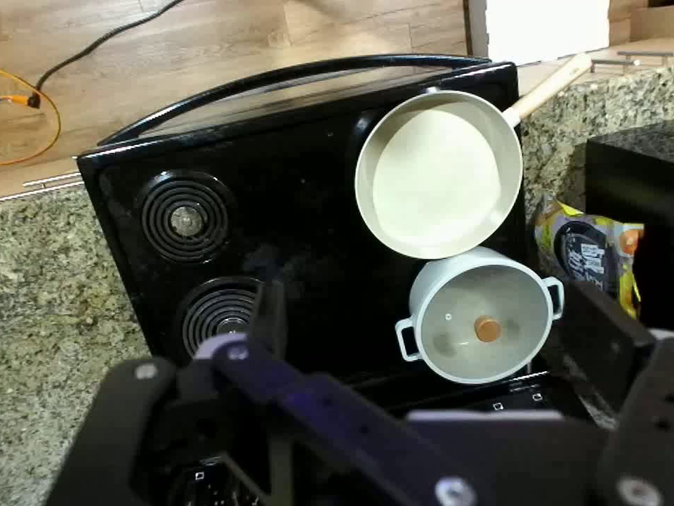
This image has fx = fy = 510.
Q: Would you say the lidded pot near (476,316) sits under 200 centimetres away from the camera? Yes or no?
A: Yes
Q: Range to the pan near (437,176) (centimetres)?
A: 95 centimetres
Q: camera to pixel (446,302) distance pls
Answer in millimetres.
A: 1011 millimetres
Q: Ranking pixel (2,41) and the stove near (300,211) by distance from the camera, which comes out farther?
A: Pixel (2,41)
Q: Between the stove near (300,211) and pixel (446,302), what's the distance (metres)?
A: 0.34 metres
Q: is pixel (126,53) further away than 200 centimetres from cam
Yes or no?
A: No
